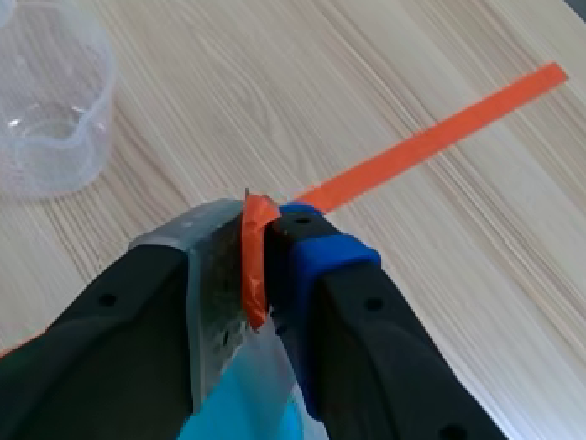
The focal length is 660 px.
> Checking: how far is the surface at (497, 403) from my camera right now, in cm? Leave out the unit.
40.4
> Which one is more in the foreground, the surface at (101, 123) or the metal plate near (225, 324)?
metal plate near (225, 324)
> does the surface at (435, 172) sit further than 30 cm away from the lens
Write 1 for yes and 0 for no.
1
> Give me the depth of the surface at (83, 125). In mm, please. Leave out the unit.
339
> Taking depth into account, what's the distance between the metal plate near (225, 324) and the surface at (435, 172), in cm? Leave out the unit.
37.3
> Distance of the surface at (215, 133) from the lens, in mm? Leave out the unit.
454
